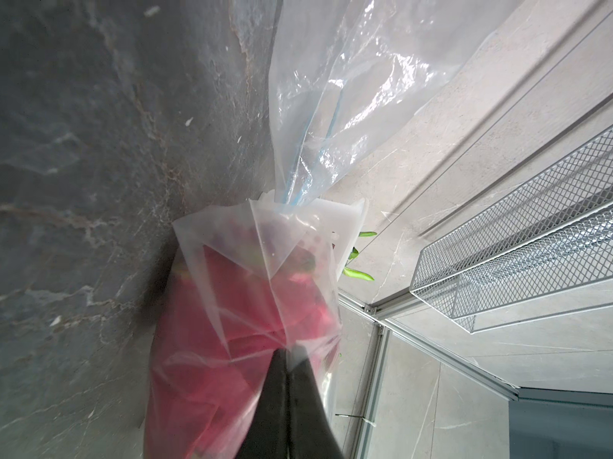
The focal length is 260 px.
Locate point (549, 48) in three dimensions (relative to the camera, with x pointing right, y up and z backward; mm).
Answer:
(247, 174, -273)

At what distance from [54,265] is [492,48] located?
401mm

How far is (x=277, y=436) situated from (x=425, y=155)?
16.86 inches

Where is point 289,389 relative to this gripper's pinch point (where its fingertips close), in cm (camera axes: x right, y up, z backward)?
(0.1, 0.3, 2.0)

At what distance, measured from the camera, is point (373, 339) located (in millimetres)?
912

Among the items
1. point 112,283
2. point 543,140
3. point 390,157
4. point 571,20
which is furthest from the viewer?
point 390,157

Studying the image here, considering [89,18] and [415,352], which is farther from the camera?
[415,352]

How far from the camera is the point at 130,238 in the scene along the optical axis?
0.098 meters

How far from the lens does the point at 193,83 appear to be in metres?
0.091

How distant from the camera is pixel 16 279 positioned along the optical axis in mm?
61

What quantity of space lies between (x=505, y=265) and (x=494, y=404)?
0.720 m

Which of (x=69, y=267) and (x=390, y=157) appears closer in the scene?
(x=69, y=267)

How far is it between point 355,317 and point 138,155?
93.3 centimetres

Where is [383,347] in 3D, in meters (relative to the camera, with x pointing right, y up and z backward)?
(0.251, -0.365, -0.889)

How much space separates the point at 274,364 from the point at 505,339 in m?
0.855

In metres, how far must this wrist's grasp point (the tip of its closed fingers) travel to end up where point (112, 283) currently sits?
0.077

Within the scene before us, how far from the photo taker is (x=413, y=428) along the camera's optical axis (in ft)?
2.725

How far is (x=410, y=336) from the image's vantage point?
0.929 metres

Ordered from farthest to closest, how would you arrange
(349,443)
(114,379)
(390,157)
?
1. (349,443)
2. (390,157)
3. (114,379)

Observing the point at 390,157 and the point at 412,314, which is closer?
the point at 390,157

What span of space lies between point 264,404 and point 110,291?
7.8 cm

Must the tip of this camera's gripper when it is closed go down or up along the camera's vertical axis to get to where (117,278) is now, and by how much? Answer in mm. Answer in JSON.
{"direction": "up", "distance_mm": 28}

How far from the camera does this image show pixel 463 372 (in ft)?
3.045

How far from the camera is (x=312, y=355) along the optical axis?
0.334ft

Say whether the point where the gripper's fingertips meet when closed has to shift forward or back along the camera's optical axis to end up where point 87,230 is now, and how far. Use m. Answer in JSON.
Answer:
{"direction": "back", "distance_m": 0.022}

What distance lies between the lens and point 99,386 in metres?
0.130

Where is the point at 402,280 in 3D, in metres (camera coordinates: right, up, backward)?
(0.257, -0.128, -0.720)
